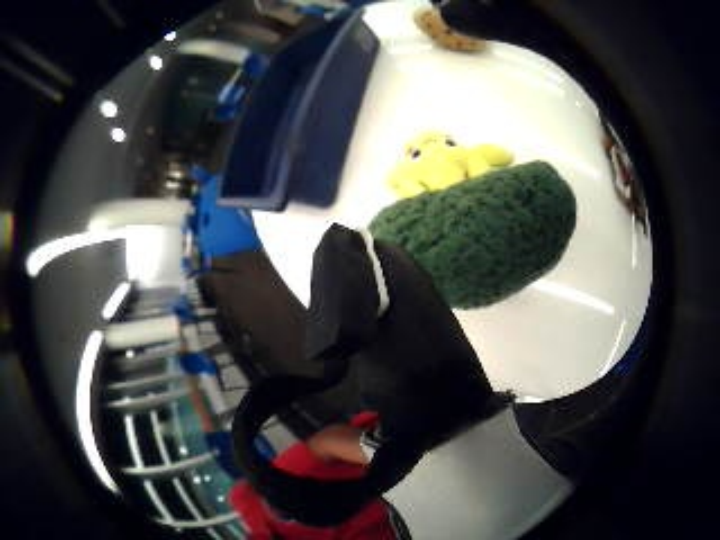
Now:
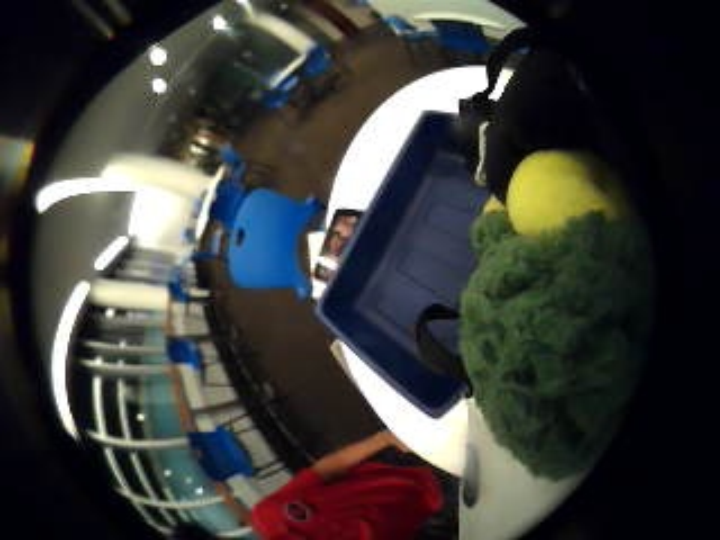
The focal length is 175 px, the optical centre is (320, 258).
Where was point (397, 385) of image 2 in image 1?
[254, 203]
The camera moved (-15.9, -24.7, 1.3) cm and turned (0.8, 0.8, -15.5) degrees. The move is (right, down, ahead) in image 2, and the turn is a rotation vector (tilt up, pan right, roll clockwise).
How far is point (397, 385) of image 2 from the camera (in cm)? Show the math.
In image 1: (254, 203)
Lens distortion: too large to triangulate
Estimated depth ≈ 18.2 cm
